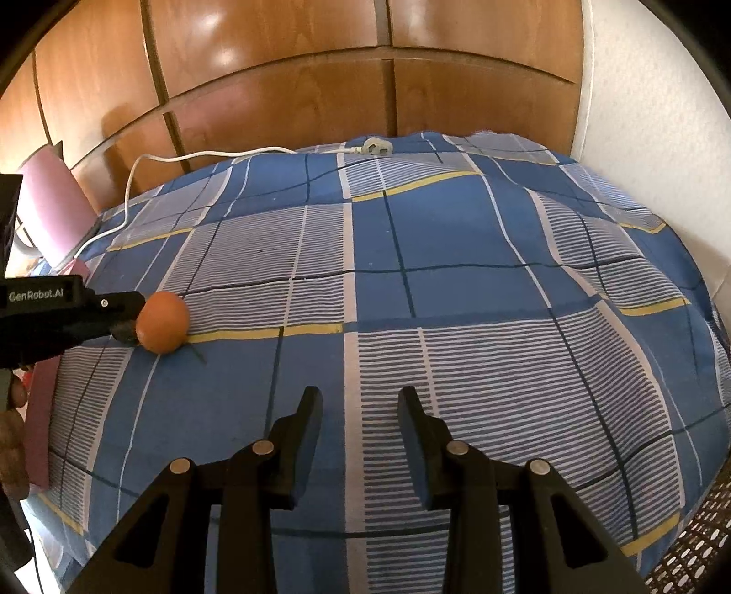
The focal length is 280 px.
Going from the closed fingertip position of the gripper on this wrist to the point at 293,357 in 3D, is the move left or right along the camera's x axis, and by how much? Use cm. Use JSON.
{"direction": "left", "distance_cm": 3.7}

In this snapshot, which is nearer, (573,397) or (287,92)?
(573,397)

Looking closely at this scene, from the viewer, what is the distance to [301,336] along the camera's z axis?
162mm

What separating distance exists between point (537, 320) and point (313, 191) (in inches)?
9.81

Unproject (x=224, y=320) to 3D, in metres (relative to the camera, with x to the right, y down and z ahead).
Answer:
(-0.091, 0.001, 0.176)

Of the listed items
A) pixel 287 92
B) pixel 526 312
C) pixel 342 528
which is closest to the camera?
pixel 342 528

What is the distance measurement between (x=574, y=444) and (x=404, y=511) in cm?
9.2

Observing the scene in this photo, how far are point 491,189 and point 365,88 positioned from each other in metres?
0.306

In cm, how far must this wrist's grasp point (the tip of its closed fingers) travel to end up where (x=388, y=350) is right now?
3.2

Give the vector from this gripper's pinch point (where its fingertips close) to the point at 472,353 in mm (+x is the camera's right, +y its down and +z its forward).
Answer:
(60, -18, 14)

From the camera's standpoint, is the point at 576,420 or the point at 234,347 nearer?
the point at 576,420

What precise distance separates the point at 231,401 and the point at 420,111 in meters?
0.492

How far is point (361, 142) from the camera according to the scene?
391 mm

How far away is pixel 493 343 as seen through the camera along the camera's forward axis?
0.146 metres

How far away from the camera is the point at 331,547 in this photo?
0.279 ft

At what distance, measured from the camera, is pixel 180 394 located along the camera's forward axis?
140 mm

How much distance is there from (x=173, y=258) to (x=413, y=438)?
0.275 metres

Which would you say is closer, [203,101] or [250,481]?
[250,481]

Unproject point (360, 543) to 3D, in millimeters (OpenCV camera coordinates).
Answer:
(1, 89, 86)

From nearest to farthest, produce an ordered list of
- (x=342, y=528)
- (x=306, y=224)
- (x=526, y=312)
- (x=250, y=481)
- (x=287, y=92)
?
(x=250, y=481)
(x=342, y=528)
(x=526, y=312)
(x=306, y=224)
(x=287, y=92)

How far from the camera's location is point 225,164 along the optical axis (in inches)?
14.40

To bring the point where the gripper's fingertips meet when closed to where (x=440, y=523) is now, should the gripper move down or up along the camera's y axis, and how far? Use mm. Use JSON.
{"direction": "down", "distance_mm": 46}

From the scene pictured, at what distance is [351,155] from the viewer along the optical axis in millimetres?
281

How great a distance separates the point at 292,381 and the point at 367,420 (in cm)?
4.5

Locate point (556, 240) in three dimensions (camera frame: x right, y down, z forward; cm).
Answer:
(17.0, -6.7, 19.1)

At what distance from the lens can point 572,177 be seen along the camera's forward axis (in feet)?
0.961

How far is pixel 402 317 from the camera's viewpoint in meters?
0.164
